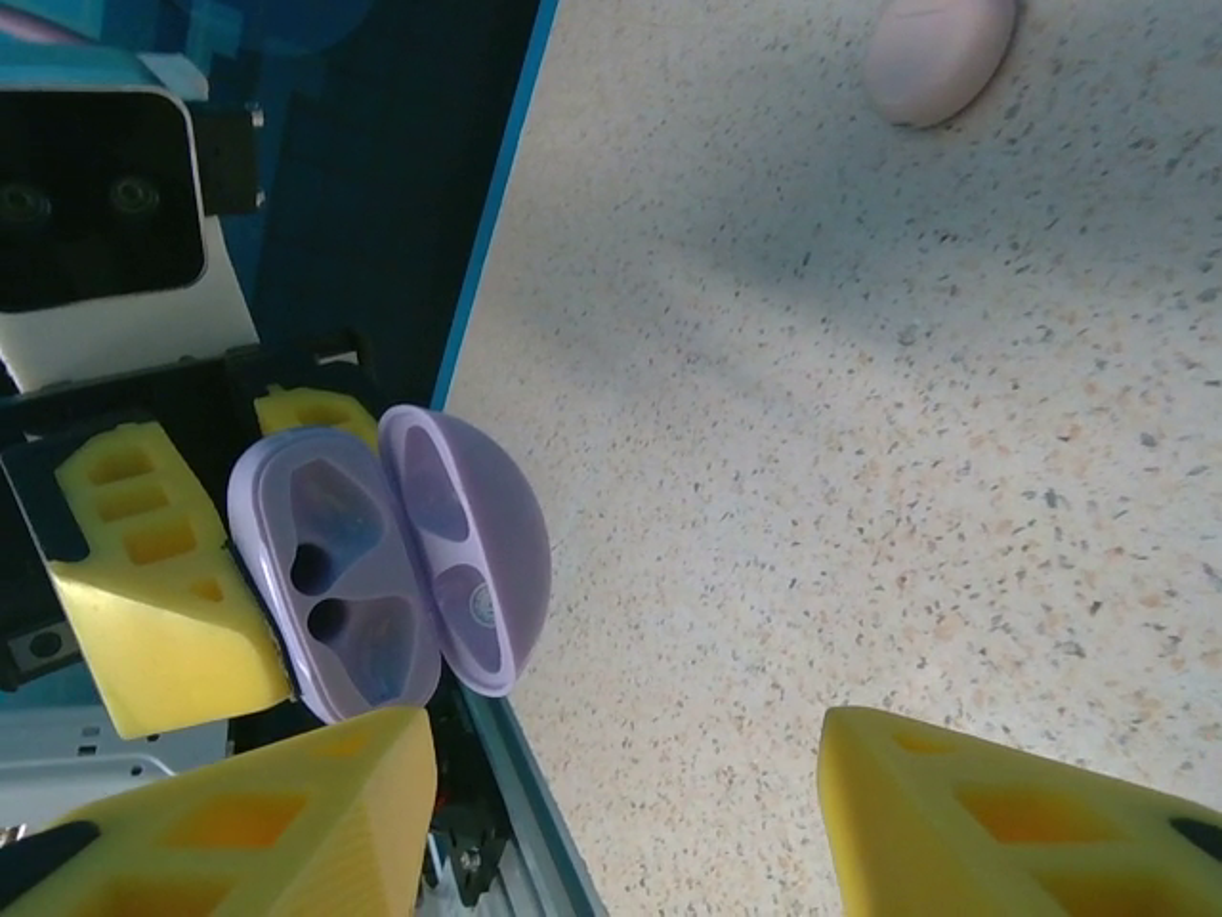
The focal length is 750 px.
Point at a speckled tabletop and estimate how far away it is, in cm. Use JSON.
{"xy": [860, 421], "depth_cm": 25.6}
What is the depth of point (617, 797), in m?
0.346
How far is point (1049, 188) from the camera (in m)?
0.209
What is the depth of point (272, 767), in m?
0.073
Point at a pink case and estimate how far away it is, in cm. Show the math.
Position in the image: (938, 54)
Opposite edges: (862, 64), (1001, 64)
Size in the image = 1001 - 862 = 139 px
True size ~ 4.5 cm
Depth = focal length * true size / size in the image = 750 * 4.5 / 139 = 24.3 cm
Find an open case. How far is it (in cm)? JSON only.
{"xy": [335, 574], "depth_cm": 11.4}
